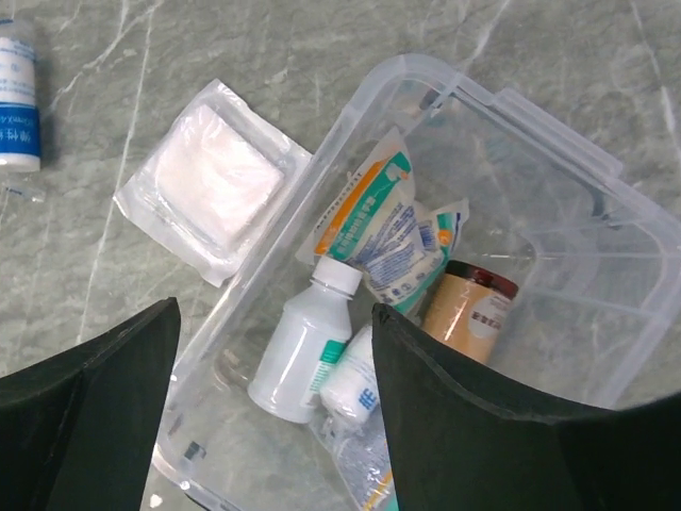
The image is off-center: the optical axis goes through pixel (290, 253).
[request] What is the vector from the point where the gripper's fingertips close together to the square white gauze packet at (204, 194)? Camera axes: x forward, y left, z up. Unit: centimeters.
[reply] 15.3, 5.0, 5.7
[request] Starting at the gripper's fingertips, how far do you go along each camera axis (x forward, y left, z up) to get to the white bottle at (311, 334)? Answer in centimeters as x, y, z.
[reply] 12.4, -1.8, -2.9
